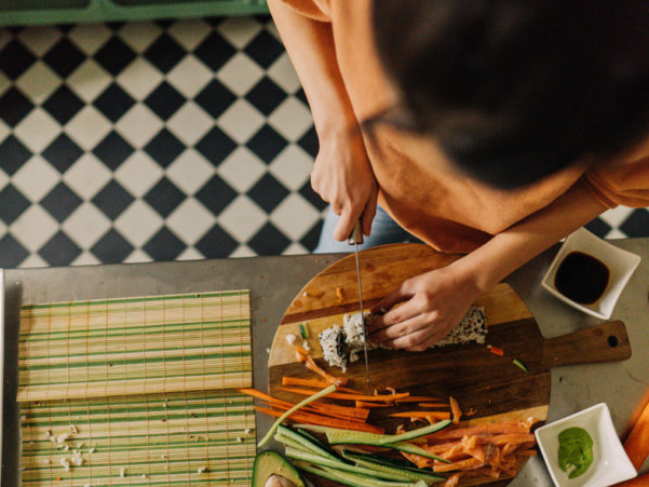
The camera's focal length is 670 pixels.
Tell me how far into the scene the kitchen knife at (359, 241) sits, measured from the camera.
1. 1.393 metres 2. 0.669 metres 3. 0.321 metres 4. 2.900 metres
2
How far apart, point to point, are the kitchen knife at (359, 241) and the bamboo sushi rolling mat at (137, 411)?
1. 0.657 metres 2. 0.312 metres
2
What distance separates the bamboo sushi rolling mat at (137, 411) from the camera?
1. 1.548 metres 2. 0.749 metres
2
